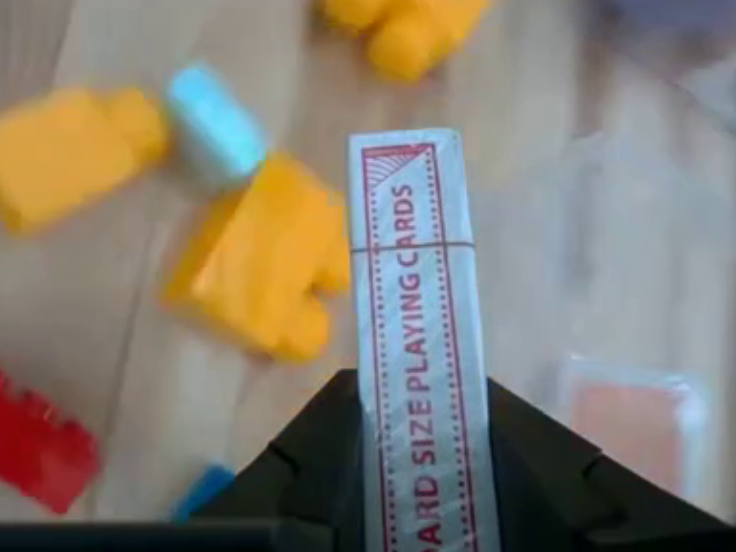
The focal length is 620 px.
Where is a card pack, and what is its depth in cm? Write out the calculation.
Pixel: (417, 386)
Edges: (357, 390), (485, 379)
Size in pixels = √((485 - 357)² + (390 - 379)²) = 128 px
Real size ≈ 1.8 cm
Depth = focal length · real size / size in pixels = 620 · 1.8 / 128 = 8.7 cm
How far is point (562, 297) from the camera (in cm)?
34.9
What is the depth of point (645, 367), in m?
0.389
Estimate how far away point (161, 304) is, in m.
0.226
